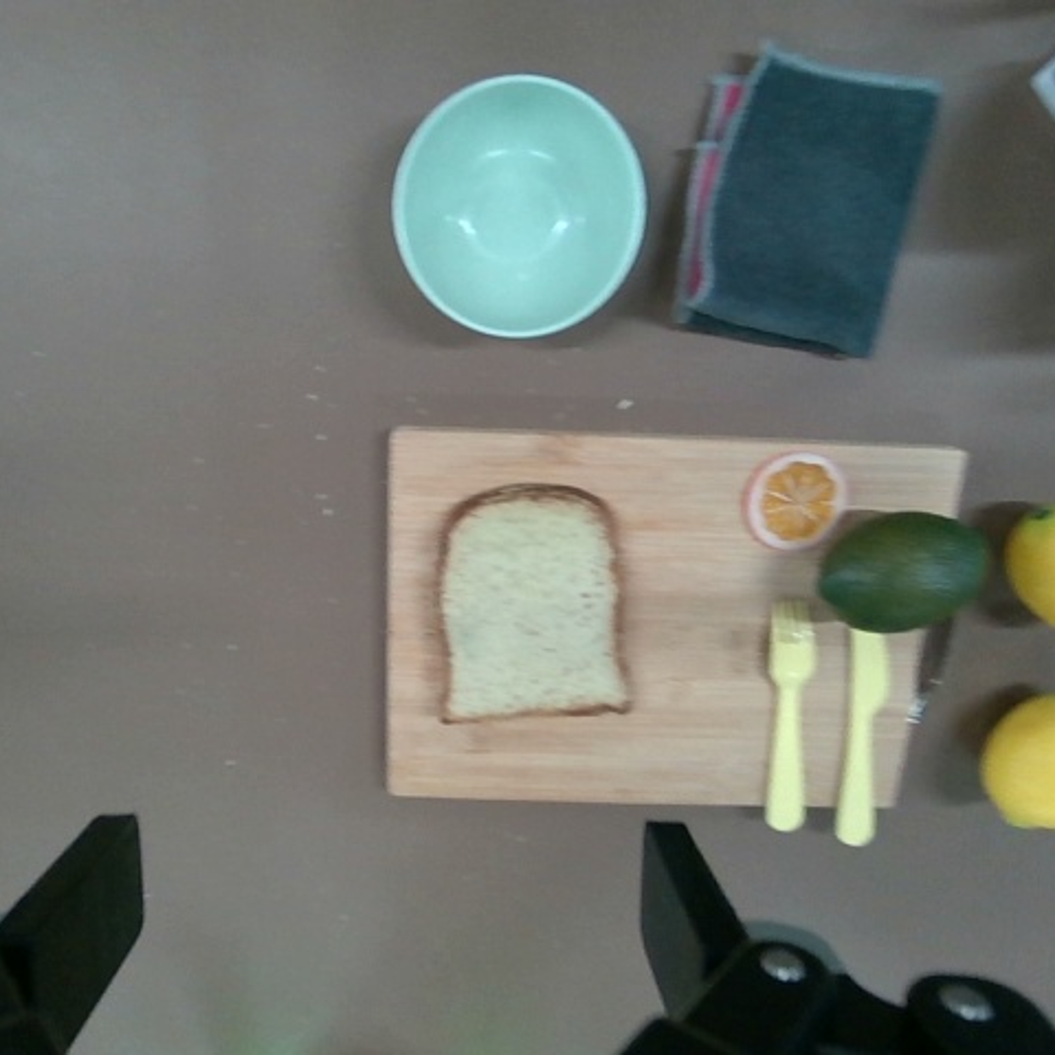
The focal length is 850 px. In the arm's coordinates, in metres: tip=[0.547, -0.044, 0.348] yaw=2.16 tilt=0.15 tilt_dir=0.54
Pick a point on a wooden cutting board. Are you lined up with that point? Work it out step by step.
Wooden cutting board: pixel (702, 583)
Where the gripper would land: (435, 481)
Error right in the picture ≈ 0.158 m
Error up in the picture ≈ -0.062 m
Picture right, in the arm's axes = (cos(yaw), sin(yaw)) = (cos(2.16), sin(2.16)) = (-0.556, 0.831)
Picture up, in the arm's axes = (-sin(yaw), cos(yaw)) = (-0.831, -0.556)
Move = error right · picture right + error up · picture up = 0.158 · (-0.556, 0.831) + (-0.062) · (-0.831, -0.556) = (-0.036, 0.166) m
New position = tip + move = (0.547, -0.044) + (-0.036, 0.166) = (0.511, 0.122) m
Distance to move = √((-0.036)² + 0.166²) = 0.170 m
Lined up (within 0.02 m)? 0.170 ≥ 0.02, so no
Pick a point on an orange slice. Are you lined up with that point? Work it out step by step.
Orange slice: pixel (794, 500)
Where the gripper would land: (435, 481)
Error right in the picture ≈ 0.206 m
Error up in the picture ≈ -0.011 m
Picture right, in the arm's axes = (cos(yaw), sin(yaw)) = (cos(2.16), sin(2.16)) = (-0.556, 0.831)
Picture up, in the arm's axes = (-sin(yaw), cos(yaw)) = (-0.831, -0.556)
Move = error right · picture right + error up · picture up = 0.206 · (-0.556, 0.831) + (-0.011) · (-0.831, -0.556) = (-0.105, 0.177) m
New position = tip + move = (0.547, -0.044) + (-0.105, 0.177) = (0.442, 0.133) m
Distance to move = √((-0.105)² + 0.177²) = 0.206 m
Lined up (within 0.02 m)? 0.206 ≥ 0.02, so no
